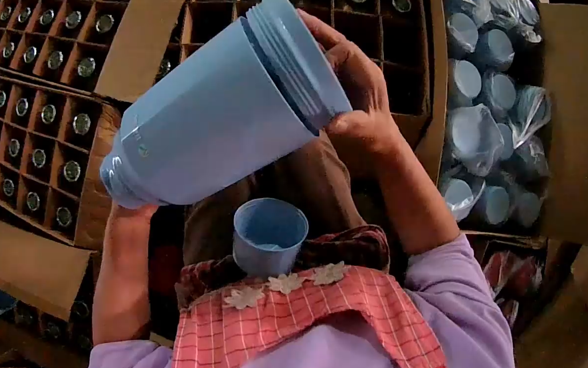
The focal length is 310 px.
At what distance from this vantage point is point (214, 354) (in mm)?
237

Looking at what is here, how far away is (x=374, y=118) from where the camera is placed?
0.258m

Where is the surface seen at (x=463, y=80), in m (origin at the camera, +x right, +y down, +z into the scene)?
(0.398, -0.216, 0.595)

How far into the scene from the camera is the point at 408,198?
0.344 meters

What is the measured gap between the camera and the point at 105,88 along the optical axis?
0.565 m

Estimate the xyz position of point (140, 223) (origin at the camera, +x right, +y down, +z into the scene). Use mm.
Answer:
(-186, 53, 343)

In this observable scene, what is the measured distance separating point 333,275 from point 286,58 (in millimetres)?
224

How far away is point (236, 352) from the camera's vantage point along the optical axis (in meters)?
0.232

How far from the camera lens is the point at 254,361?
224mm

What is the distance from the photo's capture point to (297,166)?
0.418 m

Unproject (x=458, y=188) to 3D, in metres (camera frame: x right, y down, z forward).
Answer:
(0.367, 0.018, 0.609)

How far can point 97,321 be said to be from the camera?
304mm

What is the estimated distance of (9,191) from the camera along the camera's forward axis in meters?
0.572
